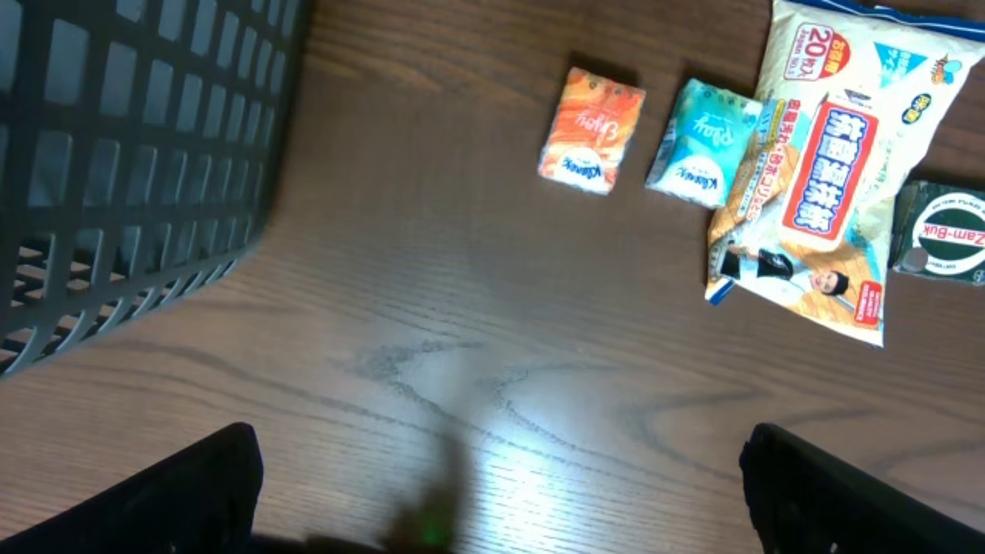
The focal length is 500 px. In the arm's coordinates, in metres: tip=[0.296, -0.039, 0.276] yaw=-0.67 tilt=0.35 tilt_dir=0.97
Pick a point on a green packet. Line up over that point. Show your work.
Green packet: at (939, 222)
Where the gripper would land: (505, 282)
Gap right in the image ~ 0.295 m
Gap up in the image ~ 0.048 m
Image right, in the arm's axes = (cos(yaw), sin(yaw)) = (cos(-0.67), sin(-0.67)) = (0.784, -0.621)
Image up, in the arm's axes = (-sin(yaw), cos(yaw)) = (0.621, 0.784)
Move = gap right * image right + gap up * image up = 0.295 * (0.784, -0.621) + 0.048 * (0.621, 0.784) = (0.261, -0.146) m
New position = tip + move = (0.296, -0.039) + (0.261, -0.146) = (0.557, -0.185) m
Length of the move = sqrt(0.261**2 + (-0.146)**2) = 0.299 m
Already lined up (within 0.02 m)? 0.299 >= 0.02, so no
